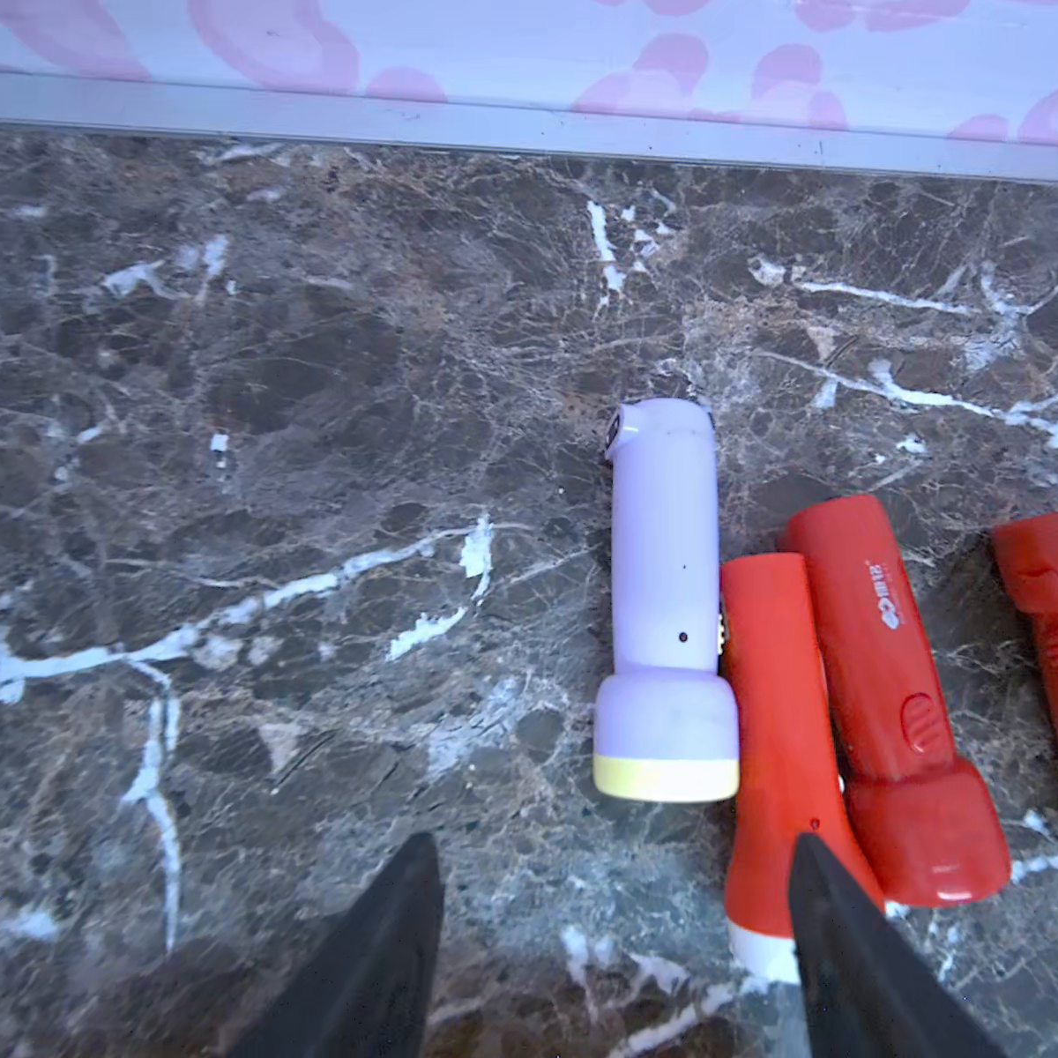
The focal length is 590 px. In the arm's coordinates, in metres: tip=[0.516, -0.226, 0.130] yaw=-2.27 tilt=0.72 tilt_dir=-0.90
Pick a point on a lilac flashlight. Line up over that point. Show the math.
Lilac flashlight: pixel (664, 699)
Spot straight below the gripper: (558, 762)
Error right in the image ≈ 0.027 m
Error up in the image ≈ 0.020 m
Image right, in the arm's axes = (cos(yaw), sin(yaw)) = (cos(-2.27), sin(-2.27)) = (-0.644, -0.765)
Image up, in the arm's axes = (-sin(yaw), cos(yaw)) = (0.765, -0.644)
Move = error right × image right + error up × image up = 0.027 × (-0.644, -0.765) + 0.020 × (0.765, -0.644) = (-0.002, -0.034) m
Goal = tip + move = (0.516, -0.226) + (-0.002, -0.034) = (0.514, -0.260) m
Length of the move = √((-0.002)² + (-0.034)²) = 0.034 m
Already lined up (within 0.02 m)? 0.034 ≥ 0.02, so no
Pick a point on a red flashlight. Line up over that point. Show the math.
Red flashlight: pixel (923, 813)
Spot straight below the gripper: (558, 762)
Error right in the image ≈ 0.108 m
Error up in the image ≈ -0.012 m
Image right, in the arm's axes = (cos(yaw), sin(yaw)) = (cos(-2.27), sin(-2.27)) = (-0.644, -0.765)
Image up, in the arm's axes = (-sin(yaw), cos(yaw)) = (0.765, -0.644)
Move = error right × image right + error up × image up = 0.108 × (-0.644, -0.765) + (-0.012) × (0.765, -0.644) = (-0.079, -0.075) m
Goal = tip + move = (0.516, -0.226) + (-0.079, -0.075) = (0.437, -0.301) m
Length of the move = √((-0.079)² + (-0.075)²) = 0.109 m
Already lined up (within 0.02 m)? 0.109 ≥ 0.02, so no
